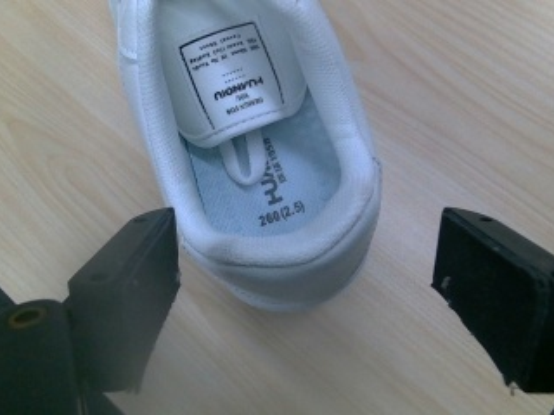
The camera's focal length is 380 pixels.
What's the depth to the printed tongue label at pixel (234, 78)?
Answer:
6.2 inches
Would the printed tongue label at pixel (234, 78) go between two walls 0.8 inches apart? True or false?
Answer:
false
